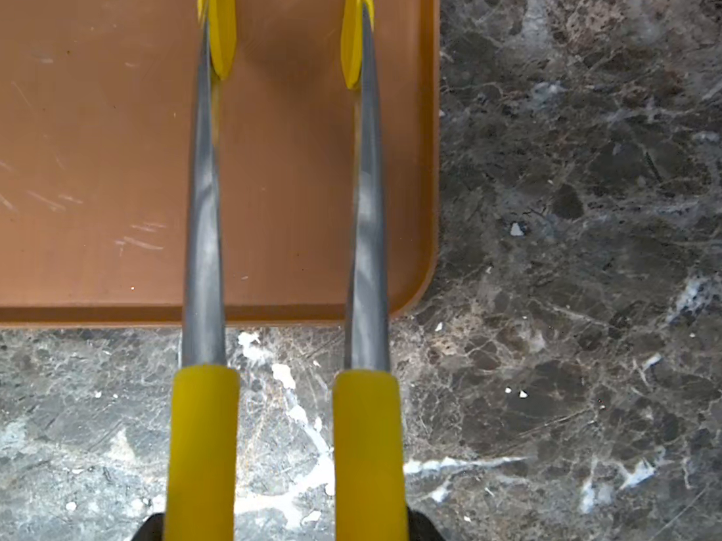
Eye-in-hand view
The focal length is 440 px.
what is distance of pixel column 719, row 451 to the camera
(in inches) Pixel column 719, row 451 sits about 10.6 in away.
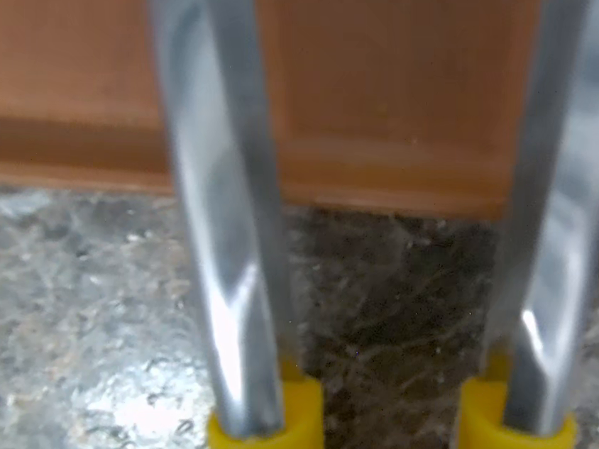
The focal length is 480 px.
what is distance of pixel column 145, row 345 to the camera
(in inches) Pixel column 145, row 345 sits about 3.6 in away.
